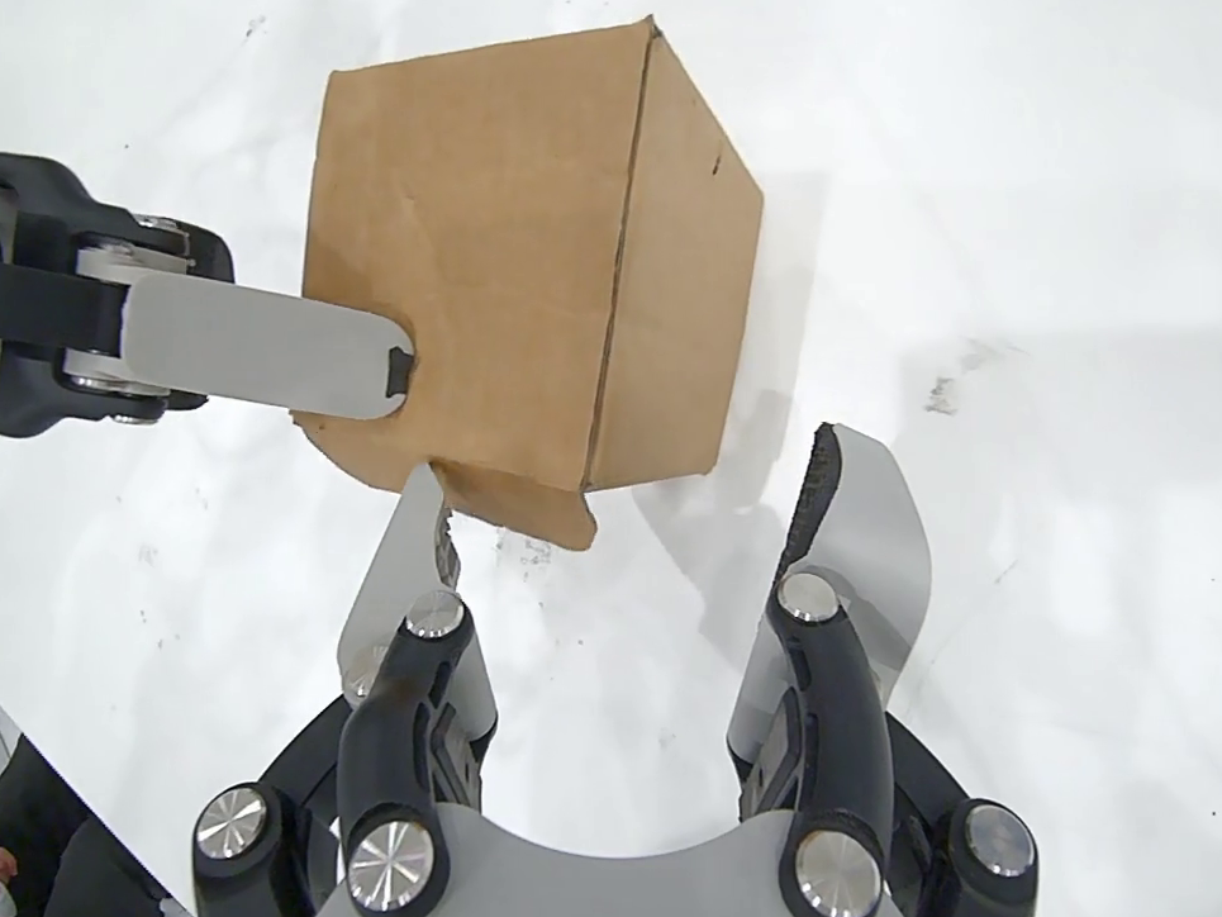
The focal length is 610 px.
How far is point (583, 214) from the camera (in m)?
0.105
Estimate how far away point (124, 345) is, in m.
0.099
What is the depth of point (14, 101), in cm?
37.0
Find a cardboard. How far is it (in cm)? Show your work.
Location: (551, 209)
Edges: (503, 525), (553, 37)
Size in pixels = √((553 − 503)² + (525 − 37)²) = 491 px
Real size ≈ 9.2 cm
Distance = focal length × real size / size in pixels = 610 × 9.2 / 491 = 11.4 cm
